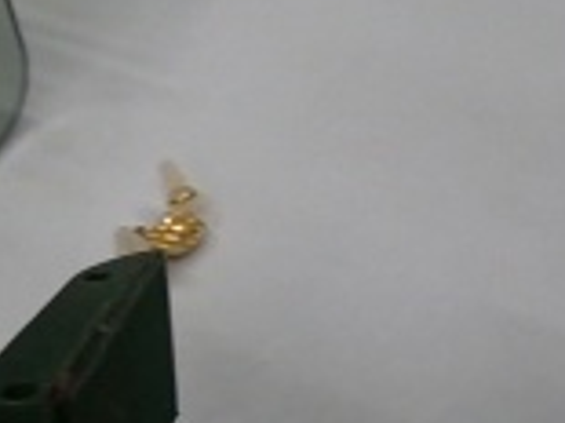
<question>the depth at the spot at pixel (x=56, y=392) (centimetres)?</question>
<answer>7 centimetres</answer>
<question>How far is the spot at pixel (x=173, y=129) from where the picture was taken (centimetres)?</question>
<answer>18 centimetres</answer>
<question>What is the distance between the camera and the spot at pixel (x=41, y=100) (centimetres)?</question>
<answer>19 centimetres</answer>
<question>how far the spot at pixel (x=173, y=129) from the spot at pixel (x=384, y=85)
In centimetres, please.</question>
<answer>5 centimetres</answer>
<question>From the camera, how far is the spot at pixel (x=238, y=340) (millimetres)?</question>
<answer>141 millimetres</answer>
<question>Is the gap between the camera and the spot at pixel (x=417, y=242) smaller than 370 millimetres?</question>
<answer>yes</answer>
